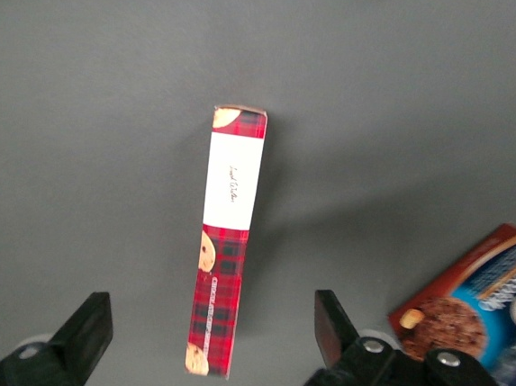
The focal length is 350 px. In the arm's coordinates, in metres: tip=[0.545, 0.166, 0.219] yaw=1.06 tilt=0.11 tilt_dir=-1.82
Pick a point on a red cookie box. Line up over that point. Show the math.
Red cookie box: at (227, 241)
Where the gripper would land: (233, 222)
Error right in the picture ≈ -0.004 m
Error up in the picture ≈ -0.015 m
Picture right, in the arm's axes = (cos(yaw), sin(yaw)) = (cos(1.06), sin(1.06)) = (0.489, 0.872)
Picture up, in the arm's axes = (-sin(yaw), cos(yaw)) = (-0.872, 0.489)
Move = error right · picture right + error up · picture up = -0.004 · (0.489, 0.872) + (-0.015) · (-0.872, 0.489) = (0.011, -0.011) m
Goal = tip + move = (0.545, 0.166) + (0.011, -0.011) = (0.556, 0.155) m
Distance to move = √(0.011² + (-0.011)²) = 0.016 m
Lined up before the move (within 0.02 m)? 0.016 < 0.02, so yes
